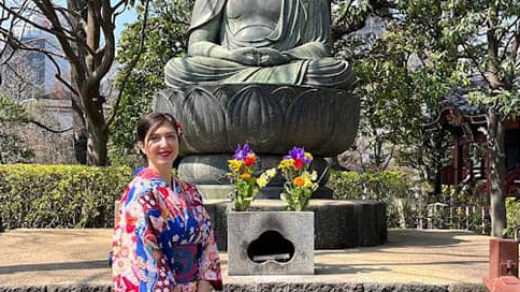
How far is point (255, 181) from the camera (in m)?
3.217
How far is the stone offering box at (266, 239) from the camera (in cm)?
310.4
